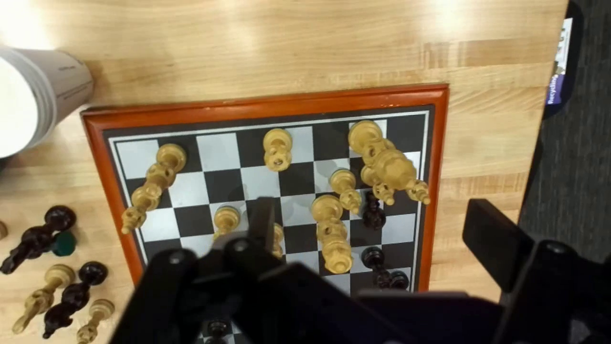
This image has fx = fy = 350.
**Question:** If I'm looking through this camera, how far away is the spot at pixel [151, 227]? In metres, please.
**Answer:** 0.393 meters.

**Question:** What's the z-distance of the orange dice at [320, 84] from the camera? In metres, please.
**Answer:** I'd need a view that shows the orange dice, and this one doesn't.

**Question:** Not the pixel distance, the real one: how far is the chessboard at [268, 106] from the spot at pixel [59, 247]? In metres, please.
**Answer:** 0.278 meters.

